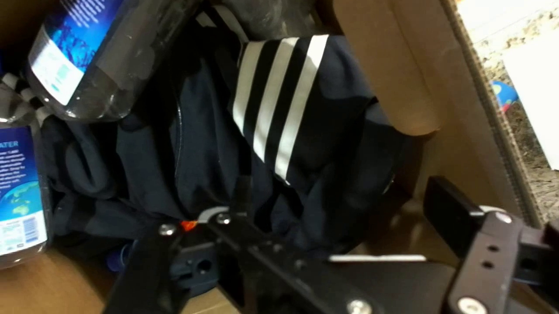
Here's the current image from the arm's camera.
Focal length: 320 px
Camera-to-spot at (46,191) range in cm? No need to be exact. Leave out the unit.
27
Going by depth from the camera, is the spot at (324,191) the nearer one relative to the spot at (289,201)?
Yes.
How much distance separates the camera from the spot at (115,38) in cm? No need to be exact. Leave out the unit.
20
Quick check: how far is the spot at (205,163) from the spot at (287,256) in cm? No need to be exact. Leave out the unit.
21
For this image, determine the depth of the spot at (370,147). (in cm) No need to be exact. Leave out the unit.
21
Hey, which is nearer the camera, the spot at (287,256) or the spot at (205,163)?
spot at (287,256)
